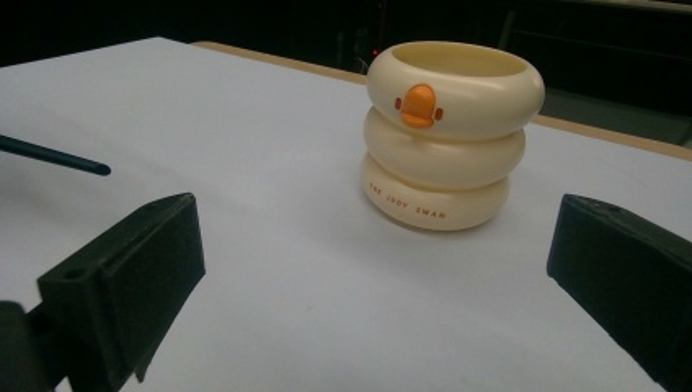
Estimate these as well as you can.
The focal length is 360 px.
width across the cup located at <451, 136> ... 9.4 cm.
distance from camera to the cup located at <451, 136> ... 18.7 cm.
